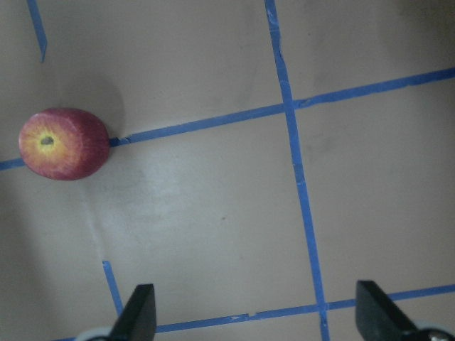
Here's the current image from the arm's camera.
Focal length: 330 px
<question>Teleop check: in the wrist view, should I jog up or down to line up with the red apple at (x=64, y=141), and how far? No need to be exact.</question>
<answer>7 centimetres up</answer>
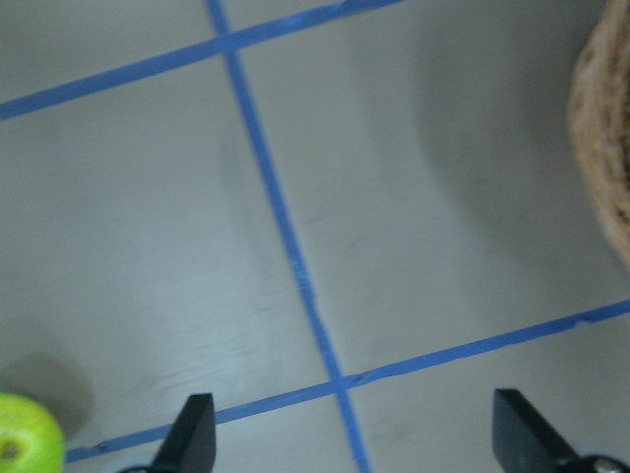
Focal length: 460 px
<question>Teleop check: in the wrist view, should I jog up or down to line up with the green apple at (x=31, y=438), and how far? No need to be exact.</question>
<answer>8 centimetres down</answer>
